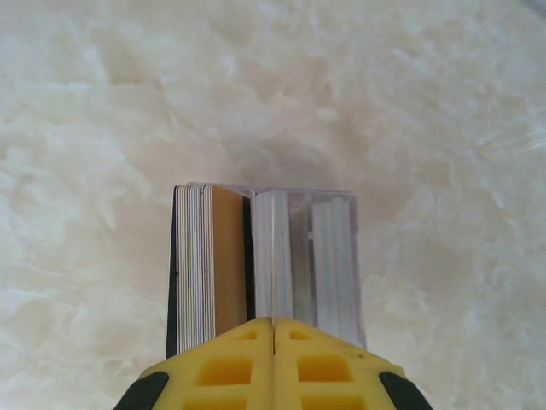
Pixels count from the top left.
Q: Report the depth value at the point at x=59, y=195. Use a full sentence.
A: From the lens, the point at x=59, y=195 is about 193 millimetres away.
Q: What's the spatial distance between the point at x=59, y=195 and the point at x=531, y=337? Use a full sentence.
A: Taking depth into account, the point at x=59, y=195 and the point at x=531, y=337 are 377 millimetres apart.
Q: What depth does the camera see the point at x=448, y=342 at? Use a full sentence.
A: The point at x=448, y=342 is at a depth of 260 millimetres.
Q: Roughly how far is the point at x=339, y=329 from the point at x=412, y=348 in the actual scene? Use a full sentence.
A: The 3D distance between the point at x=339, y=329 and the point at x=412, y=348 comes to 115 millimetres.
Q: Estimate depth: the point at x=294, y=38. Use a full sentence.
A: From the look of it, the point at x=294, y=38 is 255 millimetres from the camera.
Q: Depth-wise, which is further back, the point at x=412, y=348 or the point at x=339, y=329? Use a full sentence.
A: Measured from the camera, the farther of the point at x=412, y=348 and the point at x=339, y=329 is the point at x=412, y=348.
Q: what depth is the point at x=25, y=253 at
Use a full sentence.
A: From the lens, the point at x=25, y=253 is about 184 millimetres away.
